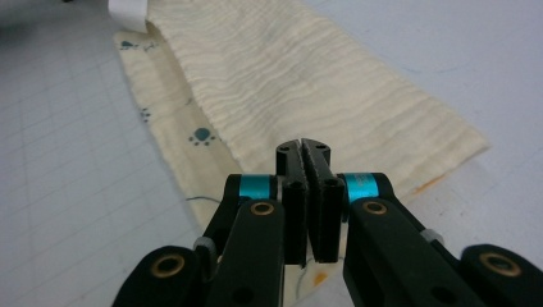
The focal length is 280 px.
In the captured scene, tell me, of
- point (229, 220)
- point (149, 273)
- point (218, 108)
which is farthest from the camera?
point (218, 108)

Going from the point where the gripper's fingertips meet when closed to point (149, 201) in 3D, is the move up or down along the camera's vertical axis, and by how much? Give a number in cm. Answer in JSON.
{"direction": "down", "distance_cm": 2.4}

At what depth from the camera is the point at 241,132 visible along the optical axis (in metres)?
0.171

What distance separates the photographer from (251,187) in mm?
80

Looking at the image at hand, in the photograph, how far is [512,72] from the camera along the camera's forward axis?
0.636 ft

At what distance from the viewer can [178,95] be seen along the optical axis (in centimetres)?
22.4

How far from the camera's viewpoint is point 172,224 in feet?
0.539

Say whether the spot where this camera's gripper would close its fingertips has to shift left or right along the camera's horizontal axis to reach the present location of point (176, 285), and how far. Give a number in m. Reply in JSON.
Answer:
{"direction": "left", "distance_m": 0.026}

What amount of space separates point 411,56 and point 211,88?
0.514 ft

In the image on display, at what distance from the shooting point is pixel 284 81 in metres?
0.200

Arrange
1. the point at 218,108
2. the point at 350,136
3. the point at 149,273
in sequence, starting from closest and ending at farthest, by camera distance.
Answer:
the point at 149,273 → the point at 350,136 → the point at 218,108

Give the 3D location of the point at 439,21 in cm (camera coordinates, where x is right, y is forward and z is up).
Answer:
(14.2, 23.3, 11.1)

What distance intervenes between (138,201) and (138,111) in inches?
3.13

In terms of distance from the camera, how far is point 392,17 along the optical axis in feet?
0.799

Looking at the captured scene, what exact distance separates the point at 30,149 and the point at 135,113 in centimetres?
8.4

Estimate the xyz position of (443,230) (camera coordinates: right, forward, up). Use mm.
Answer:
(90, 144, -41)

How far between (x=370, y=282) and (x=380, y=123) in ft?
0.454

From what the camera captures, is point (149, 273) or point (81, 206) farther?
point (81, 206)

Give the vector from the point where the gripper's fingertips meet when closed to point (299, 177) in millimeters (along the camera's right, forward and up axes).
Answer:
(-1, -34, 0)

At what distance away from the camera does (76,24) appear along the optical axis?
0.305m

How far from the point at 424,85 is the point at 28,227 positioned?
0.281 metres

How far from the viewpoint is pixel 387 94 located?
0.638ft

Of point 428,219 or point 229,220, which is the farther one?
point 428,219

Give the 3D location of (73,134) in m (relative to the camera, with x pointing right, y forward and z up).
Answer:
(-0.153, 0.215, 0.014)

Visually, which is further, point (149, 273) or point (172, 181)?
point (172, 181)

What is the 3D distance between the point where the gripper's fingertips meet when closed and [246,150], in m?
0.056

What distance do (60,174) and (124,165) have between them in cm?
4.8
